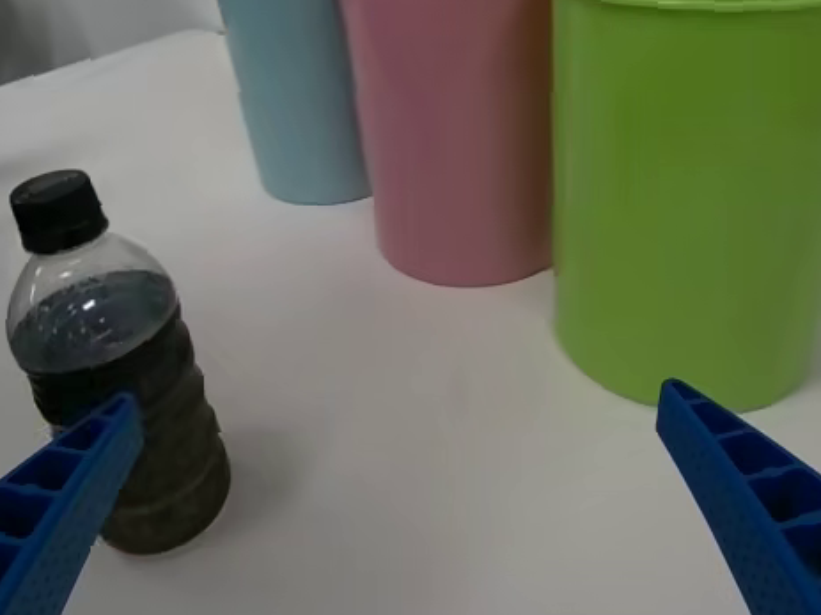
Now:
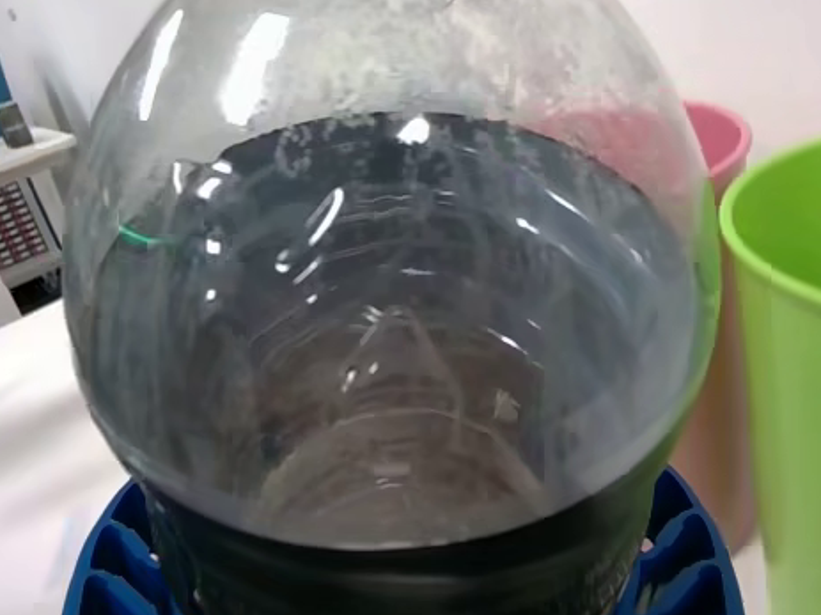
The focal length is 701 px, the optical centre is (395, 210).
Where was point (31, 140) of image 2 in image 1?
out of view
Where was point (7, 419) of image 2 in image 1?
out of view
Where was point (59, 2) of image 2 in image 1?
out of view
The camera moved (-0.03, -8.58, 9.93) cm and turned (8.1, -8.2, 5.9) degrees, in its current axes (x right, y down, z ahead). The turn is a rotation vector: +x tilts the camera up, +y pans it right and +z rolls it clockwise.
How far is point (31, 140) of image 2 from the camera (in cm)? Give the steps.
Same point in image 1: out of view, so can't triangulate
Depth ≈ 163.4 cm
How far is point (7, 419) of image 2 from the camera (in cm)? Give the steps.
Same point in image 1: out of view, so can't triangulate
Depth ≈ 69.5 cm
